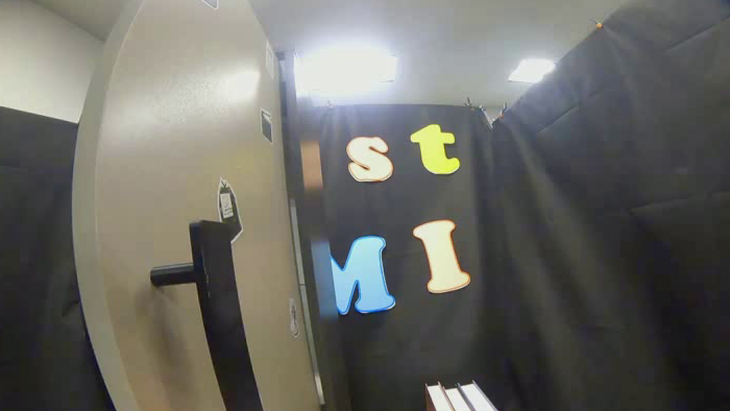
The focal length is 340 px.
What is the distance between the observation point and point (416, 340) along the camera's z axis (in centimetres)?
97.8

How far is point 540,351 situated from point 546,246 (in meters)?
0.37

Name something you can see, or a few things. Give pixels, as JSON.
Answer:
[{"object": "grey cabinet door", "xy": [175, 235]}]

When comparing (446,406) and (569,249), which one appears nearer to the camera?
(446,406)

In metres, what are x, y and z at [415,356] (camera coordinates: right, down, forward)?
(0.164, 0.541, 0.956)

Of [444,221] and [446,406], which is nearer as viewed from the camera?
[446,406]

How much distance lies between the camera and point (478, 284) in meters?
1.07

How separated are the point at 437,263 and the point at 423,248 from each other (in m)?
0.07

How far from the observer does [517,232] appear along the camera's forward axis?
3.401 feet

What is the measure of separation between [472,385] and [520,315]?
0.55 metres

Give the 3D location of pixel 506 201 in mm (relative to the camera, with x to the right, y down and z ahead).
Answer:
(498, -32, 1124)

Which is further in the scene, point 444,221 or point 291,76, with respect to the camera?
point 444,221

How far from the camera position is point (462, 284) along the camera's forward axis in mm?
1066

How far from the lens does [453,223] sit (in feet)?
3.77

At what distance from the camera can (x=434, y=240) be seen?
111.8cm

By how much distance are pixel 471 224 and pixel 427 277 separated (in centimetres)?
27.9

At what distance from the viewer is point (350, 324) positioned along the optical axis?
38.89 inches

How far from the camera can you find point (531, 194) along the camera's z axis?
3.311ft
